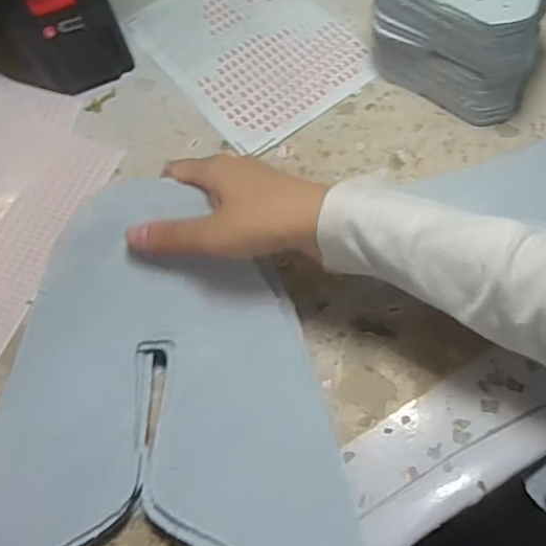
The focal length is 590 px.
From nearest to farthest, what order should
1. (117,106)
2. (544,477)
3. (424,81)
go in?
(544,477) → (424,81) → (117,106)

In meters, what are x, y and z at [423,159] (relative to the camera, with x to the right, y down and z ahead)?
(0.113, -0.085, 0.431)

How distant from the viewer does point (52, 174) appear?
476 mm

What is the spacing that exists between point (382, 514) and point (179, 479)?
114 millimetres

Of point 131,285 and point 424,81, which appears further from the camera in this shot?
point 424,81

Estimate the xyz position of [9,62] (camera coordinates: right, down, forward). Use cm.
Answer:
(-20.8, -16.9, 47.9)

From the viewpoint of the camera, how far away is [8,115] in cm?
47.8

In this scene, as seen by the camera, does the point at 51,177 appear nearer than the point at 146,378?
No

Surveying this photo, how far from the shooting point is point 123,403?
0.37 metres

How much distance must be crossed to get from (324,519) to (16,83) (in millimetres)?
399

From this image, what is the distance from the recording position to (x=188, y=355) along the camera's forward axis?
36.9cm

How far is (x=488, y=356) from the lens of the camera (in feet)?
1.21

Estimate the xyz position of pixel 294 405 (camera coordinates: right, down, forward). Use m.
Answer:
(0.013, 0.073, 0.347)

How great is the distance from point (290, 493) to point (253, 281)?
4.62 inches

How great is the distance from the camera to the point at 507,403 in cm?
35.4

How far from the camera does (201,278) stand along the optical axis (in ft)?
1.20

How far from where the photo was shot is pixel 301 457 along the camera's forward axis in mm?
338

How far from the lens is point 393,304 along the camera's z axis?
0.39 m

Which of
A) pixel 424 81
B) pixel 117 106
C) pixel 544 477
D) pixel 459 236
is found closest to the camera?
pixel 459 236

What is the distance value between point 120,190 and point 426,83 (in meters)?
0.24

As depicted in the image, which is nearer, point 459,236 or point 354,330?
point 459,236

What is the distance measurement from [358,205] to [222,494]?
170 mm
